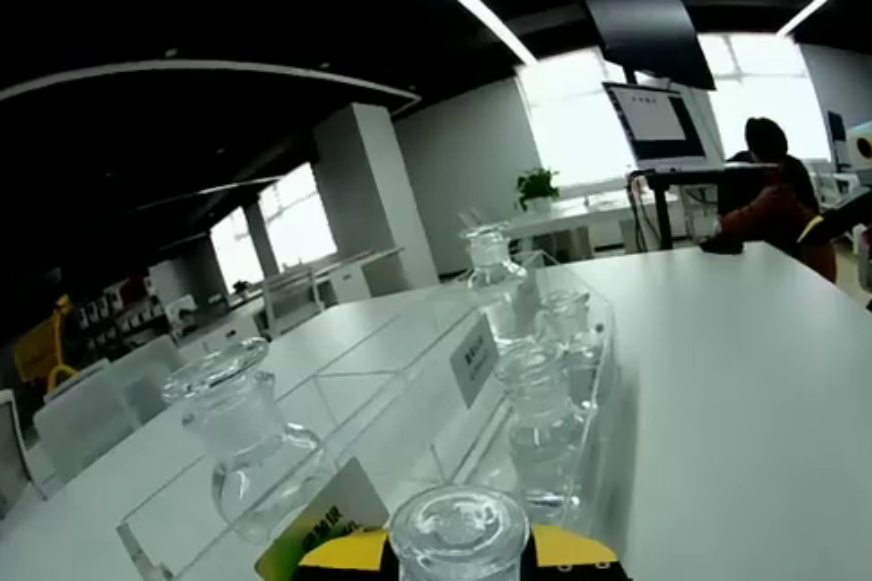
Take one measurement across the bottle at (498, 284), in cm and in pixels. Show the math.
Actual size ≈ 4.2 cm
Edges: (477, 295), (527, 271)
Size in the image = √((527 − 477)² + (295 − 271)²) = 55 px
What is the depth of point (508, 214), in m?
4.909
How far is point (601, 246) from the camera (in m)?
4.524
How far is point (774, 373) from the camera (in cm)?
23.6
